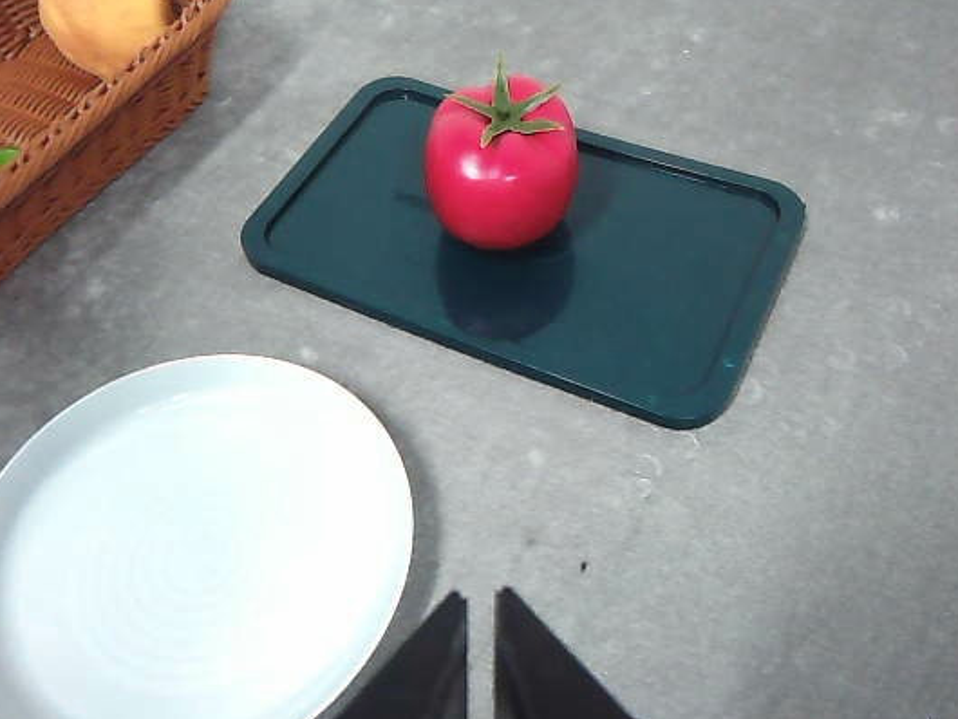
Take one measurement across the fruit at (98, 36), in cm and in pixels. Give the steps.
Actual size ≈ 6.7 cm
Edges: (49, 36), (163, 36)
Size in the image = 163 − 49 = 114 px
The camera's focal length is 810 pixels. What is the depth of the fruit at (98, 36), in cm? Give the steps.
Distance from the camera = focal length × actual size / size in the image = 810 × 6.7 / 114 = 47.6 cm
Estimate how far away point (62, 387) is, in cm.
40.0
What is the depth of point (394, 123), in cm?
48.6
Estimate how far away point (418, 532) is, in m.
0.35
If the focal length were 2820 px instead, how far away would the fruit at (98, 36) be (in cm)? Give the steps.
Distance from the camera = focal length × actual size / size in the image = 2820 × 6.7 / 114 = 165.7 cm
